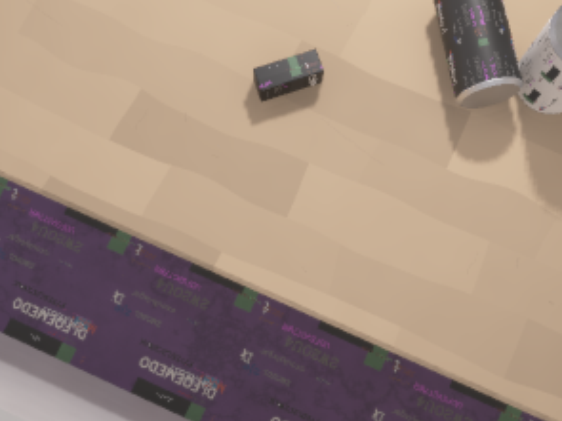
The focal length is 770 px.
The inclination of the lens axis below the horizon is 76 deg.
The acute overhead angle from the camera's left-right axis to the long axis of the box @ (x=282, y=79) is 19 deg.
